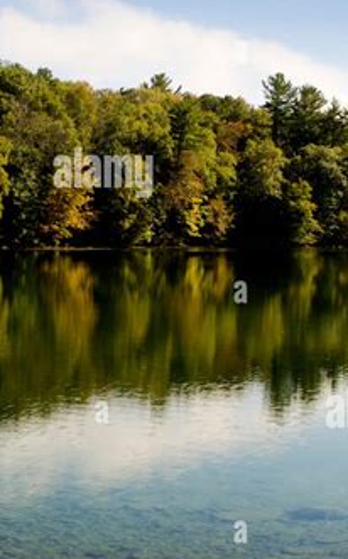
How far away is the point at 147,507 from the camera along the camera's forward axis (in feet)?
44.3

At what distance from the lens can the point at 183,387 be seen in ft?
73.1

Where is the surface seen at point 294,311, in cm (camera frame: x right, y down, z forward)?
(441, 116, 3915)

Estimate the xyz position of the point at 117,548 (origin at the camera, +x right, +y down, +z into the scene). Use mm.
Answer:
(-632, 2956, 11800)

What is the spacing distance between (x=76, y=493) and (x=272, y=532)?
2741mm

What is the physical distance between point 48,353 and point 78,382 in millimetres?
3799

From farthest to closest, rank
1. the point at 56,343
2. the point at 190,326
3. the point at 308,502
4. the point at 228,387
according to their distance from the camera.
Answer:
the point at 190,326 > the point at 56,343 > the point at 228,387 > the point at 308,502

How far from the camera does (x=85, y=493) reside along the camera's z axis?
14.0 meters

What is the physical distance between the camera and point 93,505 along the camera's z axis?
1347cm

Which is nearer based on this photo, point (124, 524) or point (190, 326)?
point (124, 524)

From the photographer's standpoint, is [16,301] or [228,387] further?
[16,301]

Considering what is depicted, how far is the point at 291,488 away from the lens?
14745 millimetres

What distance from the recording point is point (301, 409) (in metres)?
20.3

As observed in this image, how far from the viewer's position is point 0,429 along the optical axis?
57.3 ft

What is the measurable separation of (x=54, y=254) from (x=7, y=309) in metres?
41.6

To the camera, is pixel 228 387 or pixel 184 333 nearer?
pixel 228 387

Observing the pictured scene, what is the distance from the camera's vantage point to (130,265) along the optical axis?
6579cm

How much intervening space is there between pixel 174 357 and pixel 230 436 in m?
8.93

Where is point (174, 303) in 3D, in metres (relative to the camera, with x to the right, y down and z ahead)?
(0.02, 0.89, 40.31)

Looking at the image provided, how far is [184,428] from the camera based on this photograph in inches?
719

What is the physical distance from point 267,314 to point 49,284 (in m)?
13.2

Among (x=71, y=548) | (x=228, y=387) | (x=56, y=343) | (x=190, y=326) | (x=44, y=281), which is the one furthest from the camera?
(x=44, y=281)

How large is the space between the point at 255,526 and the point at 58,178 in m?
67.8
